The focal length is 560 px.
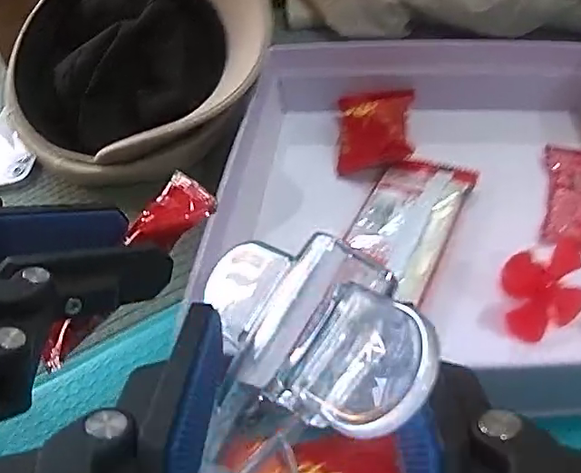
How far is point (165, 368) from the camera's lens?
98 mm

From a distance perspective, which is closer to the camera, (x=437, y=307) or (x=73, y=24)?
(x=437, y=307)

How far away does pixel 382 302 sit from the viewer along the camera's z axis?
0.353ft

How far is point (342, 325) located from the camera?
0.109 meters

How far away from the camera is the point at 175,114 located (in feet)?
1.224

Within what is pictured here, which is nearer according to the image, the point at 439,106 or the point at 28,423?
the point at 28,423

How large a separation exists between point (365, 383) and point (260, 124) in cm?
25.3

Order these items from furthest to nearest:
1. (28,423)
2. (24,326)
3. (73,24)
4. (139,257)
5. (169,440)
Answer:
(73,24), (28,423), (139,257), (24,326), (169,440)

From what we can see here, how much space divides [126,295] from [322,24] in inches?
15.60

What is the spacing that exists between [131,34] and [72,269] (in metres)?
0.282

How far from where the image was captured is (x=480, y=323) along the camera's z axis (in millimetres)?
265

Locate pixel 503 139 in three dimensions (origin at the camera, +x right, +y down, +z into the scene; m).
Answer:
(0.140, -0.061, 0.342)

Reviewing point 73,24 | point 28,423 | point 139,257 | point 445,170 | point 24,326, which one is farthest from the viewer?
point 73,24

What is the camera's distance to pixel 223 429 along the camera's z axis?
0.116 m

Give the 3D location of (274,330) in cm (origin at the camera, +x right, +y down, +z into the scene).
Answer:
(-0.3, 1.9, 11.4)

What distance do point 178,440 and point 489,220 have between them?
10.26 inches

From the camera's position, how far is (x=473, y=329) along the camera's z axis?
26.4 cm

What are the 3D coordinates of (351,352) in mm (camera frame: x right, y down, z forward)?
(12, 23, 106)

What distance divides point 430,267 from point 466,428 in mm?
201

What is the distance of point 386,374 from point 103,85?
13.93 inches

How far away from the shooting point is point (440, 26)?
450 mm

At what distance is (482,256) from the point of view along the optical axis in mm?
290

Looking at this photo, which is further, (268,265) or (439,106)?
(439,106)
